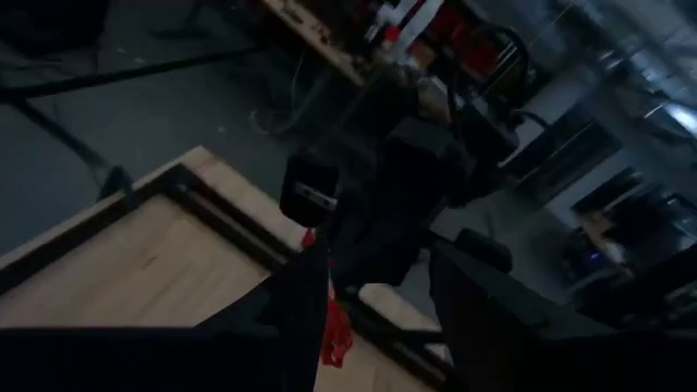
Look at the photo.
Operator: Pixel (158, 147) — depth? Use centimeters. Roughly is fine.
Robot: 197 centimeters from the camera.
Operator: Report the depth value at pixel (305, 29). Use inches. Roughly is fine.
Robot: Looks like 103 inches.
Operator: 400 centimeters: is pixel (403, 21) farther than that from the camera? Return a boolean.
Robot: false
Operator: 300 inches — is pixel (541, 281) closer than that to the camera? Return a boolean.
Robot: true
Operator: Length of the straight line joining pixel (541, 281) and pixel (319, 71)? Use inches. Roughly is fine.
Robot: It's about 132 inches.
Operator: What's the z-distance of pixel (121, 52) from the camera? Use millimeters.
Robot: Looks like 2306 millimeters.
